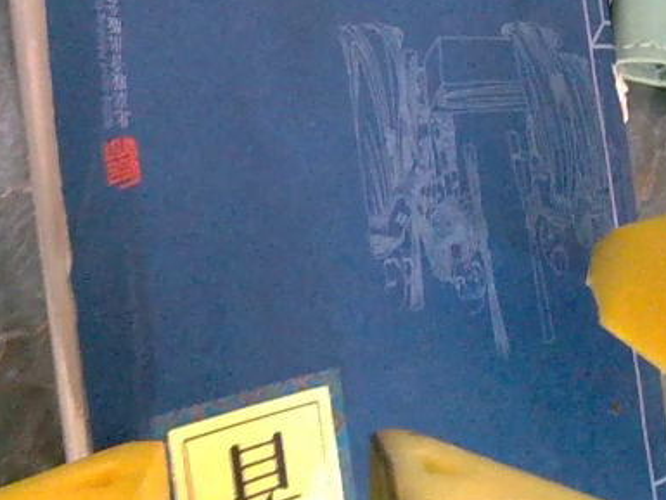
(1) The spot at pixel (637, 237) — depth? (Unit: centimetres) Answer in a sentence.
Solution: Looking through the camera, the spot at pixel (637, 237) is about 11.7 centimetres away.
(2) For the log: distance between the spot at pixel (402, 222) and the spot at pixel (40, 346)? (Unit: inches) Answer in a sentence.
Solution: The estimated distance from the spot at pixel (40, 346) to the spot at pixel (402, 222) is 2.7 inches.
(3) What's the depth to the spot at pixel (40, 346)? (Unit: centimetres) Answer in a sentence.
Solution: The spot at pixel (40, 346) has a depth from the camera of 10.8 centimetres.
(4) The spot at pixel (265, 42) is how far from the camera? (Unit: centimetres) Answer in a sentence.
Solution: The spot at pixel (265, 42) sits 11.8 centimetres from the camera.
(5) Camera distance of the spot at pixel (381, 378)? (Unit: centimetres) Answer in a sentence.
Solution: From the lens, the spot at pixel (381, 378) is about 12.6 centimetres away.
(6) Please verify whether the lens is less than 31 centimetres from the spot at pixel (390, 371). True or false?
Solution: true
